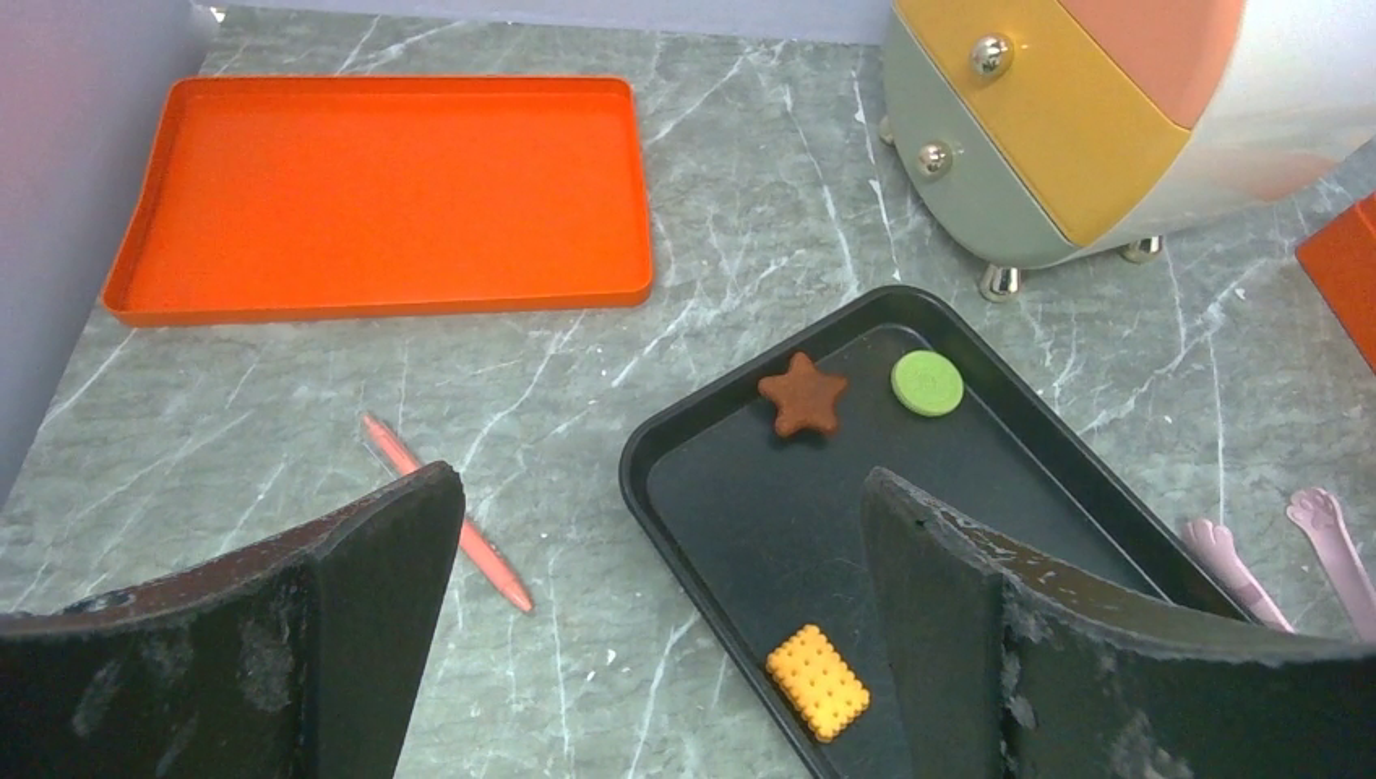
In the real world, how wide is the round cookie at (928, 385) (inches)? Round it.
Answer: 2 inches
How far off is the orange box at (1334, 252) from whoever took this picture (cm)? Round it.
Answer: 50 centimeters
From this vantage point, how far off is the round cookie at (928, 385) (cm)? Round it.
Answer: 43 centimeters
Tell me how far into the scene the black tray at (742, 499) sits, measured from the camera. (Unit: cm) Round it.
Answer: 39 centimeters
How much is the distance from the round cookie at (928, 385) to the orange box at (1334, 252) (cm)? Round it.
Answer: 34 centimeters
